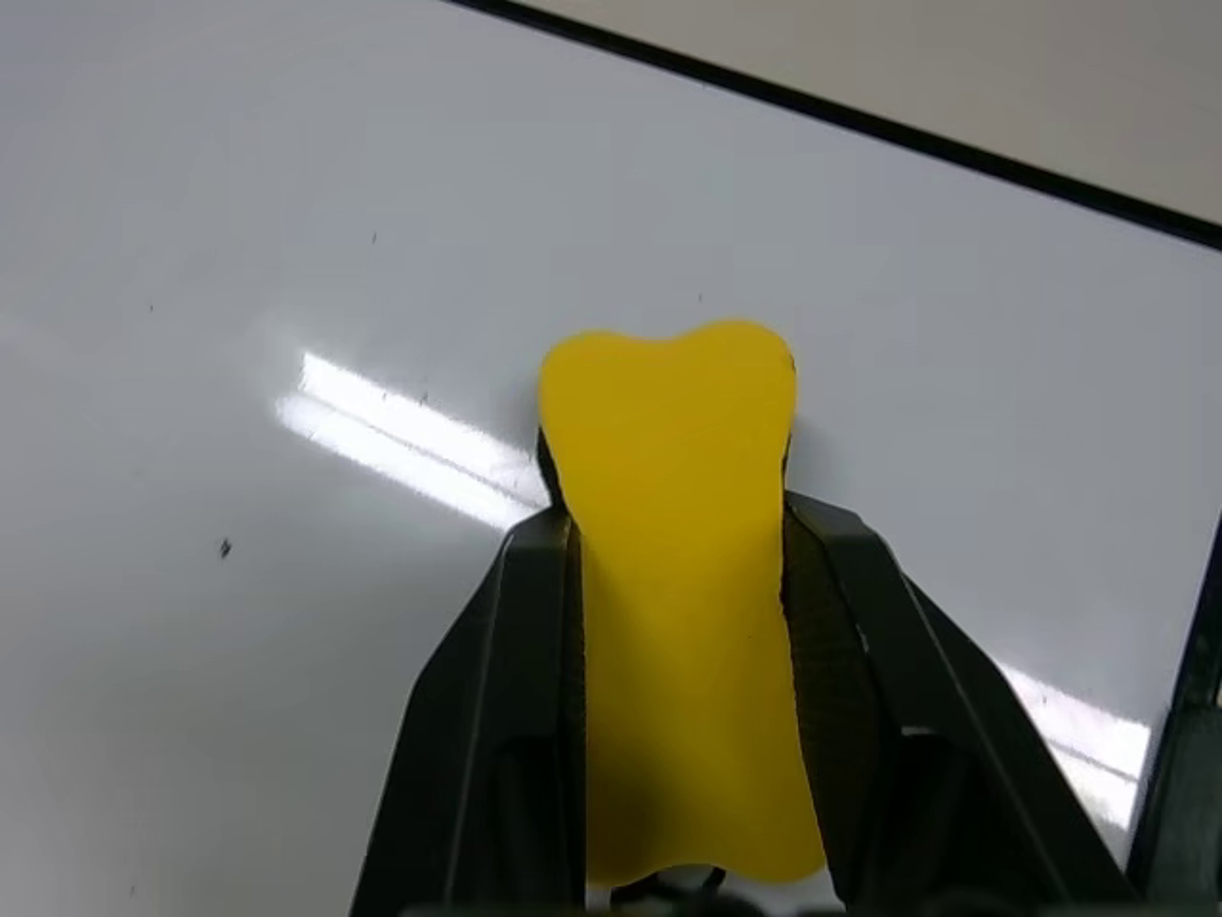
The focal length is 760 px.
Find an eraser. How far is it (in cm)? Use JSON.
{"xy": [678, 574], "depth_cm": 9.2}
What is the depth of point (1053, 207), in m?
0.132
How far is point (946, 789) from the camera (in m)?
0.062
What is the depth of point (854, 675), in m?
0.069
